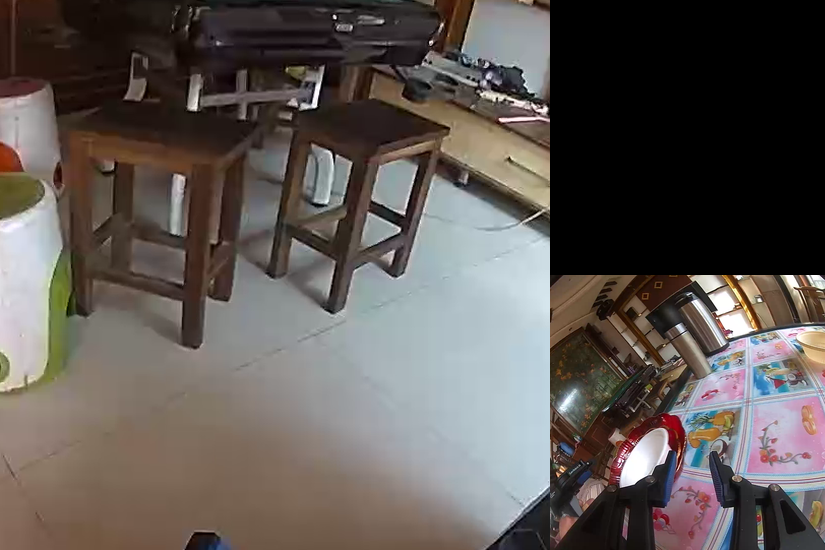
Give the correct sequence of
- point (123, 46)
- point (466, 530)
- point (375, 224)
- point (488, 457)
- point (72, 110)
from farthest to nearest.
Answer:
point (72, 110) → point (375, 224) → point (123, 46) → point (488, 457) → point (466, 530)

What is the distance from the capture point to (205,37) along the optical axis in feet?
4.458

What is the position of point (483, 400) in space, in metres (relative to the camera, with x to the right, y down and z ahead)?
(0.483, 0.287, 1.380)

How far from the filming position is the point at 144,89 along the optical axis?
6.787ft

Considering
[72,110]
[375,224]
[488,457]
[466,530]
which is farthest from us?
[72,110]

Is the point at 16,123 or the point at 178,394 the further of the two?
the point at 16,123

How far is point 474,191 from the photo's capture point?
8.027 feet

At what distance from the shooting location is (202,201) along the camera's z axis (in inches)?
50.96

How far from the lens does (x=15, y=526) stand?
989 millimetres

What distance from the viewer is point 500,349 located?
5.127ft

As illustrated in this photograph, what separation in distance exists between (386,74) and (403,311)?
101.8cm

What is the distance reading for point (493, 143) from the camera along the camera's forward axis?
234.9cm

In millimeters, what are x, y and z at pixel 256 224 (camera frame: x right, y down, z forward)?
(-58, -159, 1952)

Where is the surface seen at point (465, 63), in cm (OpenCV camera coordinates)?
(83.4, -100.0, 268.9)

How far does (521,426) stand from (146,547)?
34.27 inches

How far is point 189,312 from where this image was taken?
4.620ft

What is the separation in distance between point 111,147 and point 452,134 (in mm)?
1599

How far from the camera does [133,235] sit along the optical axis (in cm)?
166.1

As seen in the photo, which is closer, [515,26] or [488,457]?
[488,457]

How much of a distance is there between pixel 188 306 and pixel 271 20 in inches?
27.70

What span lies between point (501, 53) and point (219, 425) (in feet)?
7.471

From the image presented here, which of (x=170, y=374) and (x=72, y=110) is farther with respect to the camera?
(x=72, y=110)

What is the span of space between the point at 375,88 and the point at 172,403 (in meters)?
1.893
